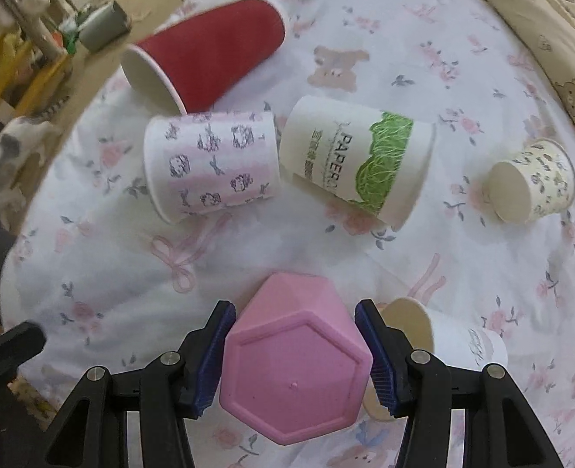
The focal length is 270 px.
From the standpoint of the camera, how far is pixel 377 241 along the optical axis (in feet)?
0.584

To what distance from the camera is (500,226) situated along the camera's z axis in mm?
175

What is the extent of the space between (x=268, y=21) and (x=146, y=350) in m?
0.269

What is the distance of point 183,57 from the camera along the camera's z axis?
0.135 m

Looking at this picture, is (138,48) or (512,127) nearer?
(138,48)

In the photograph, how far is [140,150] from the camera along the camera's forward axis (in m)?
0.194

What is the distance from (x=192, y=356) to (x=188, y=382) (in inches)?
0.45

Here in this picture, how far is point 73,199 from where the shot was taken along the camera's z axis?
178mm

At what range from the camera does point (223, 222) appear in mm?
183

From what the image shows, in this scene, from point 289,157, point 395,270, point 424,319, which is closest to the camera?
point 424,319

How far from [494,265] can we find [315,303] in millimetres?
179

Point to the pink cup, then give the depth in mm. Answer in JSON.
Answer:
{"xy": [293, 367], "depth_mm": 75}

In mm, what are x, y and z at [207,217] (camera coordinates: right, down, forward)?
(-56, -12, 183)

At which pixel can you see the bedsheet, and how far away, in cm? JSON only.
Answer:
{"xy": [459, 253], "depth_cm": 17.2}

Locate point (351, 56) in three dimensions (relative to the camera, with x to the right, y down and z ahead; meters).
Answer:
(0.059, -0.167, 0.208)

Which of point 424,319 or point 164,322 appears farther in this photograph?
point 164,322

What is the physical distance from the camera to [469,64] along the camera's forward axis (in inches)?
8.18

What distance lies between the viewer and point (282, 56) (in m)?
0.208
